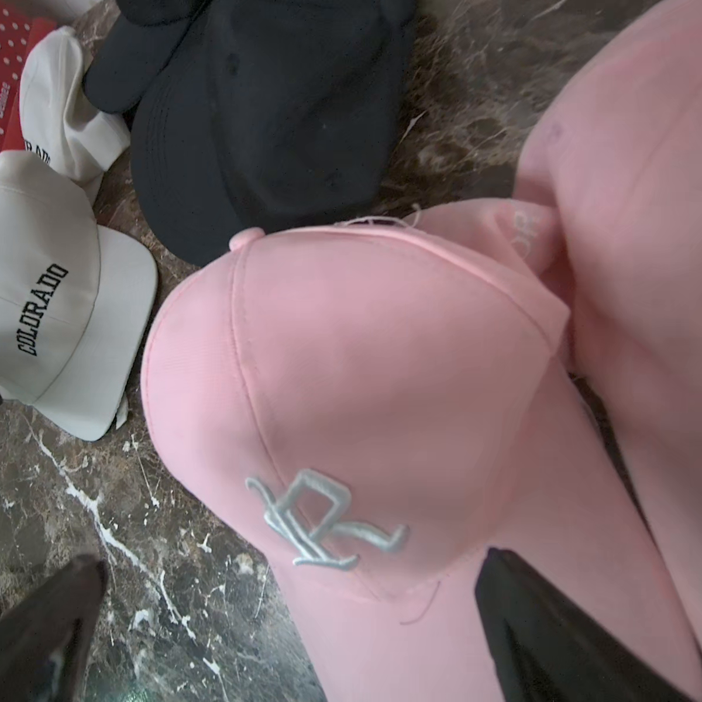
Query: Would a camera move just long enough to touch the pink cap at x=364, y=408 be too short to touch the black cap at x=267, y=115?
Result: Yes.
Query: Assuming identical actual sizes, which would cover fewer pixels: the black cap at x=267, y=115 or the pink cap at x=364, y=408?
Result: The black cap.
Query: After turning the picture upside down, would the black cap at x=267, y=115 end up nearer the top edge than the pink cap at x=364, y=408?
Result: No.
